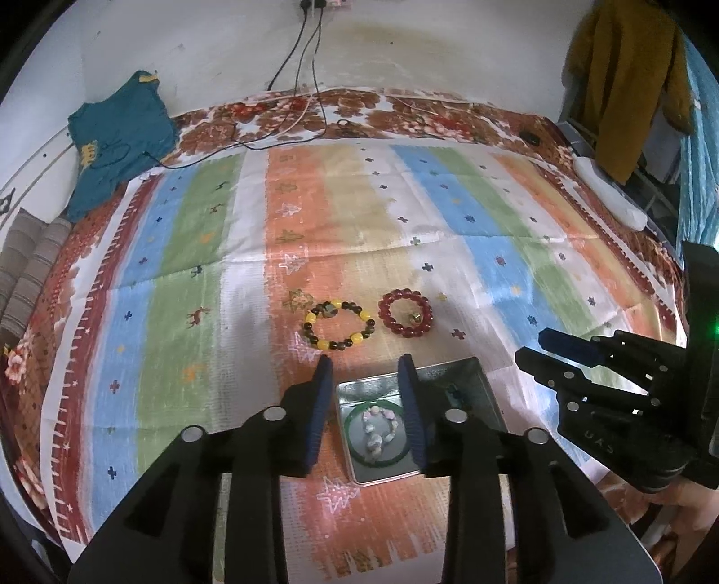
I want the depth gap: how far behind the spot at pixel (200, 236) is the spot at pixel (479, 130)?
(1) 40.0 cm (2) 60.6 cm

1

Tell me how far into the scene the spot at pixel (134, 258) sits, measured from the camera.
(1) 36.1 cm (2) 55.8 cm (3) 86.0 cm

1

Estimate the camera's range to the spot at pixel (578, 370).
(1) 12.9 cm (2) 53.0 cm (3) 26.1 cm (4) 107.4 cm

1

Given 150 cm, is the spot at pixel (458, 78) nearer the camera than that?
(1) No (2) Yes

2

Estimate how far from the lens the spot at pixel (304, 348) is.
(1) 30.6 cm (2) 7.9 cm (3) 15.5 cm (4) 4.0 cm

1

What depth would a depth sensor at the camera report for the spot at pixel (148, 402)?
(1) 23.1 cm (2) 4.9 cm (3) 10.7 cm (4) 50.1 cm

1

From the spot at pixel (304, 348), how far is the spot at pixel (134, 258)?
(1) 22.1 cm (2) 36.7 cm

2

